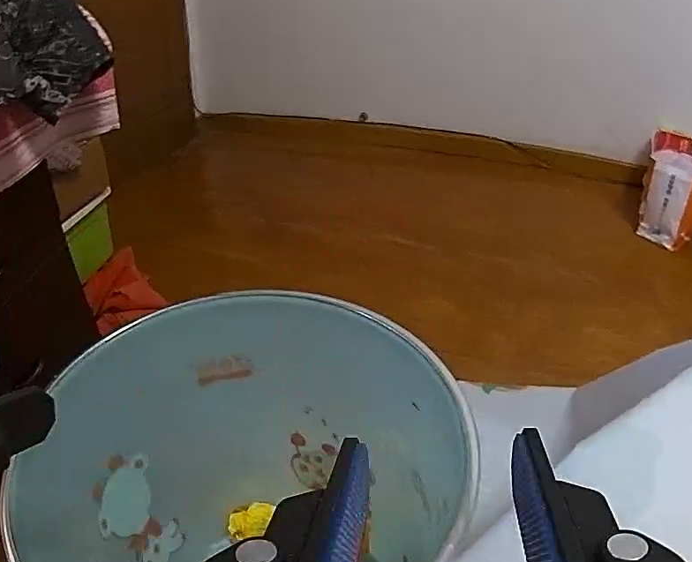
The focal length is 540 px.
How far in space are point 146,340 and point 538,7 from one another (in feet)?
5.80

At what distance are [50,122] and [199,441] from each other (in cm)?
43.5

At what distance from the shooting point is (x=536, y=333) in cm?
118.5

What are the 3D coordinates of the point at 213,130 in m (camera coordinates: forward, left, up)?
(2.325, 0.605, 0.670)

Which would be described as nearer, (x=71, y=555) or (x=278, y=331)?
(x=71, y=555)

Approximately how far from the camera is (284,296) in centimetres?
31.1

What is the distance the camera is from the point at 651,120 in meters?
1.63

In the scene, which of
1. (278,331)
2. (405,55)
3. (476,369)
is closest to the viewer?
(278,331)

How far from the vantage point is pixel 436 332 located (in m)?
1.21

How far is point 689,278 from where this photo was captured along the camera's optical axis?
1.30 metres

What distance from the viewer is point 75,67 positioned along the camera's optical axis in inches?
21.34

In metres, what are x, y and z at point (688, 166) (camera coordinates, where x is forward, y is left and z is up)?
(1.348, -0.991, 0.357)

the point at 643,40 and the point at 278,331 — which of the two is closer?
the point at 278,331

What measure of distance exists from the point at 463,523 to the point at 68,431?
0.700 ft

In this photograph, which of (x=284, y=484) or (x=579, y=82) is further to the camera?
(x=579, y=82)

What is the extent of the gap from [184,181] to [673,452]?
75.53 inches

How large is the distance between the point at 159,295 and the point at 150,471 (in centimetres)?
101.3

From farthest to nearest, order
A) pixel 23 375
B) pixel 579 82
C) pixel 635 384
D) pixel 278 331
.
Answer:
pixel 579 82
pixel 23 375
pixel 635 384
pixel 278 331

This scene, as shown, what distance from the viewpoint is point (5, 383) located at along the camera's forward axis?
651mm

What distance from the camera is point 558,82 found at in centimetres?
171.0

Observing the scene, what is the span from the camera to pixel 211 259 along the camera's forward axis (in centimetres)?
148.4

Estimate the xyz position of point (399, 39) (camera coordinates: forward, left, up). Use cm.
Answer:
(185.5, -16.9, 88.8)

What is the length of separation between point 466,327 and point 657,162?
0.78 metres
